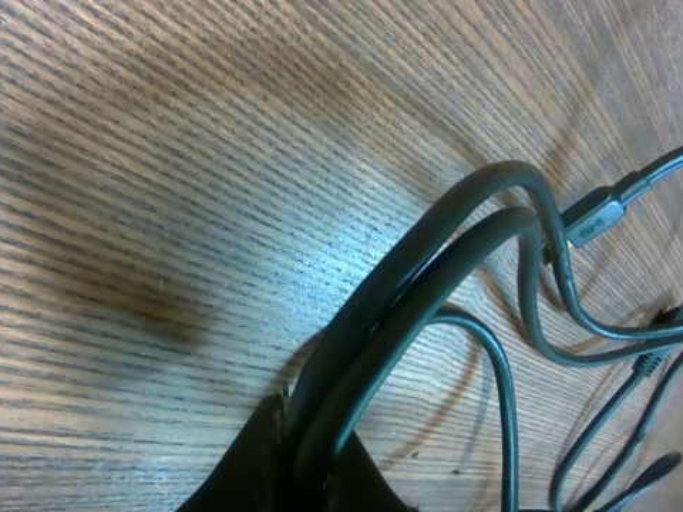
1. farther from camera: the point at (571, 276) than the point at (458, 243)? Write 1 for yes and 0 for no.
1
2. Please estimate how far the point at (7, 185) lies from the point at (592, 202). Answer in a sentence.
The distance separating the point at (7, 185) and the point at (592, 202) is roughly 172 mm.
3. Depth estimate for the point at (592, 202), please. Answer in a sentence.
The depth of the point at (592, 202) is 168 mm.
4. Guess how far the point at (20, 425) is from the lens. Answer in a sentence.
Looking through the camera, the point at (20, 425) is about 85 mm away.
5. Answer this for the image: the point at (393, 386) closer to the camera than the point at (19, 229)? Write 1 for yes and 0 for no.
0
